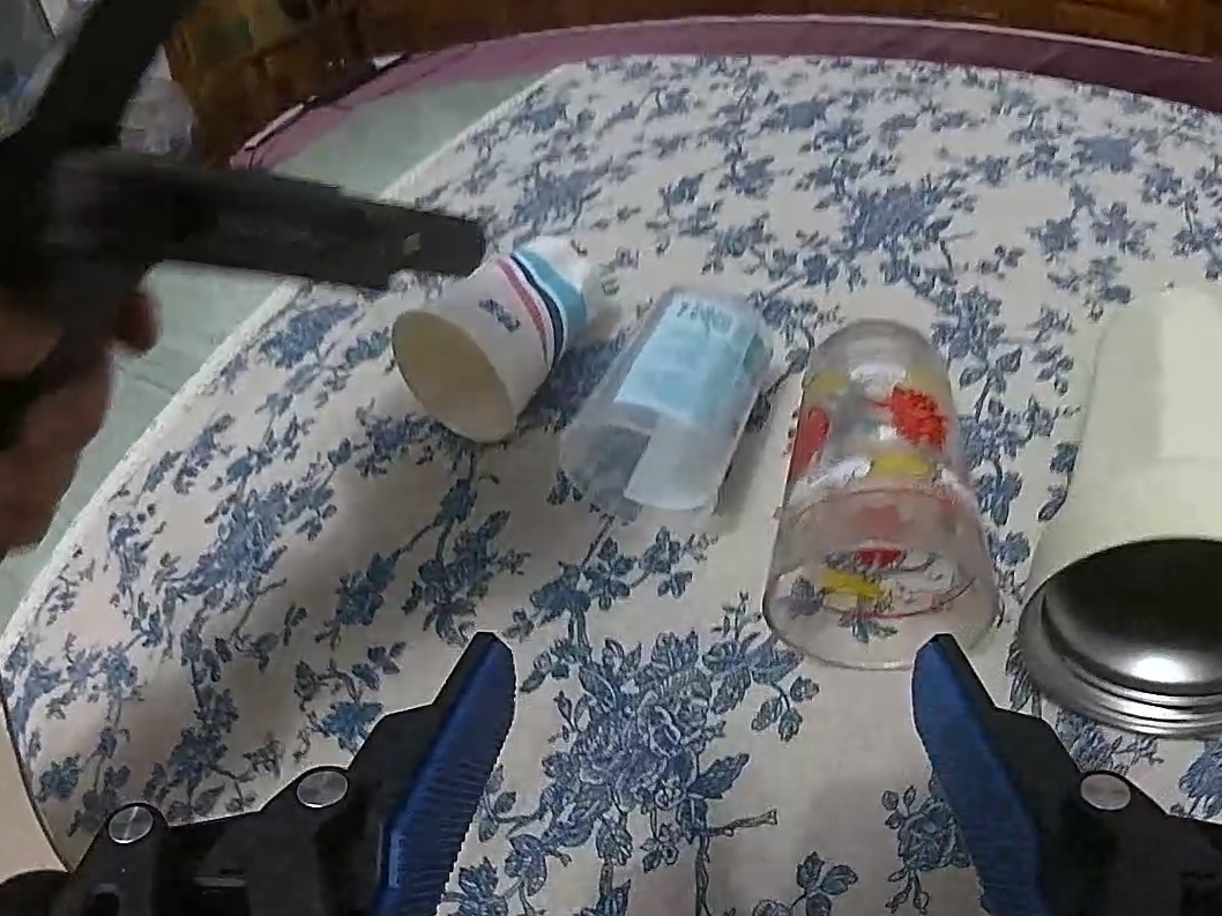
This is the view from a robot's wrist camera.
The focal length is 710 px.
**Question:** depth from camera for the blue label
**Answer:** Approximately 24.7 centimetres.

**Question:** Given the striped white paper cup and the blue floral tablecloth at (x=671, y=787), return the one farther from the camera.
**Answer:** The striped white paper cup is further.

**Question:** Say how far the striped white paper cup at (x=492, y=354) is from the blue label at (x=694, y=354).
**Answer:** Around 8.7 centimetres, point to point.

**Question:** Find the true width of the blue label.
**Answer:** Approximately 4.4 centimetres.

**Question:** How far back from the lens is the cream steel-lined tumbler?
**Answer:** 13.4 centimetres.

